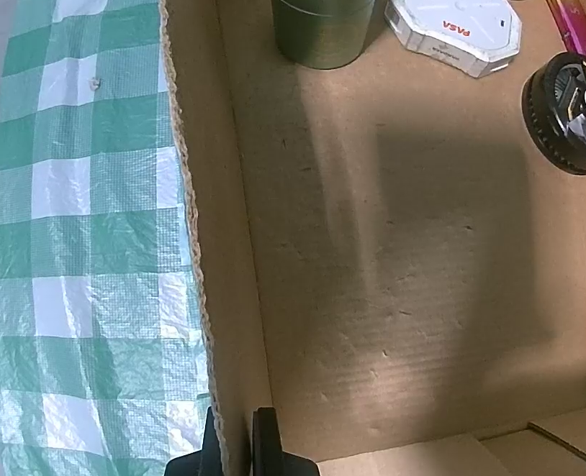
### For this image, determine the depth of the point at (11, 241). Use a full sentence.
The z-distance from the camera to the point at (11, 241) is 20.0 cm.

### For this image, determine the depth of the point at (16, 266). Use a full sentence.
The z-distance from the camera to the point at (16, 266) is 19.8 cm.

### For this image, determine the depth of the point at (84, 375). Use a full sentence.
The z-distance from the camera to the point at (84, 375) is 19.2 cm.

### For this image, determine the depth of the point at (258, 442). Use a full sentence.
The z-distance from the camera to the point at (258, 442) is 9.7 cm.

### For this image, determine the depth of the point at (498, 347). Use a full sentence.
The z-distance from the camera to the point at (498, 347) is 19.4 cm.

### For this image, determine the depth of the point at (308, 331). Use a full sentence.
The z-distance from the camera to the point at (308, 331) is 19.0 cm.

